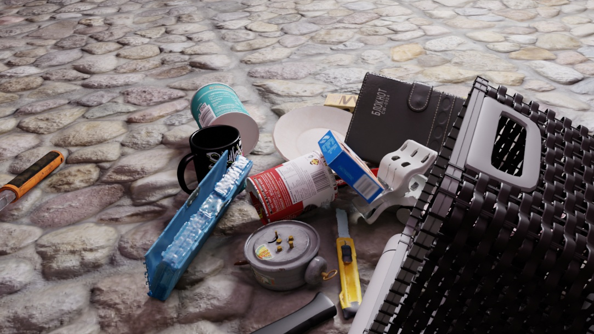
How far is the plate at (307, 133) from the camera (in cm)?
91.9
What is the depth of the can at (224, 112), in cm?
97.2
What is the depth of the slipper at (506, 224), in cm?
72.2
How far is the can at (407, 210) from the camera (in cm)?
80.0
